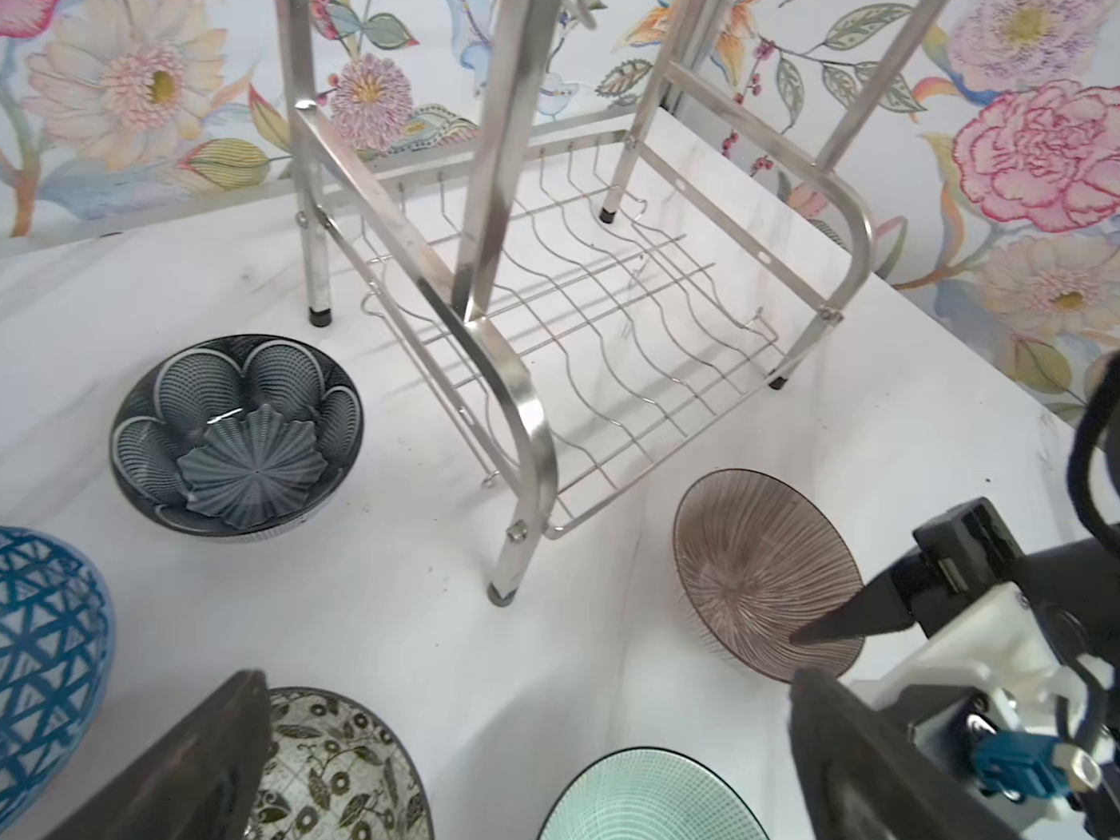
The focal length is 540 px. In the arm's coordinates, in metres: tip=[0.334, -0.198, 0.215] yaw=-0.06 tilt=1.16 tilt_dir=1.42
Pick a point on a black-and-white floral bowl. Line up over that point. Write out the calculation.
Black-and-white floral bowl: pixel (344, 786)
Spot straight below the gripper: (433, 806)
Error right in the image ≈ -0.040 m
Error up in the image ≈ 0.006 m
Image right, in the arm's axes = (cos(yaw), sin(yaw)) = (cos(-0.06), sin(-0.06)) = (0.998, -0.060)
Image up, in the arm's axes = (-sin(yaw), cos(yaw)) = (0.060, 0.998)
Move = error right · image right + error up · image up = -0.040 · (0.998, -0.060) + 0.006 · (0.060, 0.998) = (-0.040, 0.008) m
Target = tip + move = (0.334, -0.198) + (-0.040, 0.008) = (0.294, -0.190) m
Length of the move = √((-0.040)² + 0.008²) = 0.041 m
Already lined up (within 0.02 m)? 0.041 ≥ 0.02, so no
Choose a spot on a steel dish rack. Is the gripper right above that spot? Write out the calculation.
Steel dish rack: pixel (520, 395)
Spot straight below the gripper: (433, 806)
Error right in the image ≈ 0.010 m
Error up in the image ≈ 0.114 m
Image right, in the arm's axes = (cos(yaw), sin(yaw)) = (cos(-0.06), sin(-0.06)) = (0.998, -0.060)
Image up, in the arm's axes = (-sin(yaw), cos(yaw)) = (0.060, 0.998)
Move = error right · image right + error up · image up = 0.010 · (0.998, -0.060) + 0.114 · (0.060, 0.998) = (0.017, 0.113) m
Target = tip + move = (0.334, -0.198) + (0.017, 0.113) = (0.351, -0.085) m
Length of the move = √(0.017² + 0.113²) = 0.114 m
Lined up (within 0.02 m)? 0.114 ≥ 0.02, so no
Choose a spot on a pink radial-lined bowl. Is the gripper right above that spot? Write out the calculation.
Pink radial-lined bowl: pixel (760, 563)
Spot straight below the gripper: (433, 806)
Error right in the image ≈ 0.196 m
Error up in the image ≈ 0.120 m
Image right, in the arm's axes = (cos(yaw), sin(yaw)) = (cos(-0.06), sin(-0.06)) = (0.998, -0.060)
Image up, in the arm's axes = (-sin(yaw), cos(yaw)) = (0.060, 0.998)
Move = error right · image right + error up · image up = 0.196 · (0.998, -0.060) + 0.120 · (0.060, 0.998) = (0.203, 0.108) m
Target = tip + move = (0.334, -0.198) + (0.203, 0.108) = (0.537, -0.090) m
Length of the move = √(0.203² + 0.108²) = 0.230 m
Lined up (within 0.02 m)? 0.230 ≥ 0.02, so no
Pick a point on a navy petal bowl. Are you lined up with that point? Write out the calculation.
Navy petal bowl: pixel (236, 437)
Spot straight below the gripper: (433, 806)
Error right in the image ≈ -0.132 m
Error up in the image ≈ 0.162 m
Image right, in the arm's axes = (cos(yaw), sin(yaw)) = (cos(-0.06), sin(-0.06)) = (0.998, -0.060)
Image up, in the arm's axes = (-sin(yaw), cos(yaw)) = (0.060, 0.998)
Move = error right · image right + error up · image up = -0.132 · (0.998, -0.060) + 0.162 · (0.060, 0.998) = (-0.122, 0.170) m
Target = tip + move = (0.334, -0.198) + (-0.122, 0.170) = (0.212, -0.028) m
Length of the move = √((-0.122)² + 0.170²) = 0.209 m
Lined up (within 0.02 m)? 0.209 ≥ 0.02, so no
